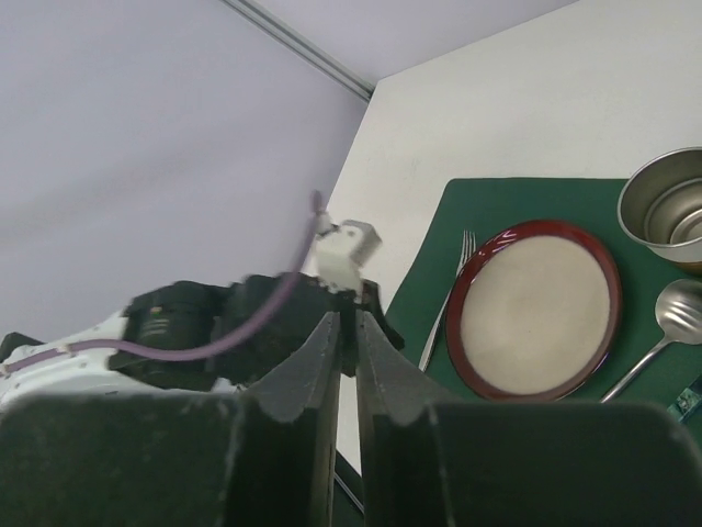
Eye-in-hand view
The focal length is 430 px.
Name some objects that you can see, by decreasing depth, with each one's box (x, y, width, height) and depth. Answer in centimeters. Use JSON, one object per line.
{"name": "green placemat", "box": [387, 178, 315, 229], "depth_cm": 56.6}
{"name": "metal fork", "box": [419, 229, 57, 143], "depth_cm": 56.3}
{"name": "metal cup", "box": [618, 147, 84, 127], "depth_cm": 34.6}
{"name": "metal spoon", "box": [601, 279, 101, 123], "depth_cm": 33.1}

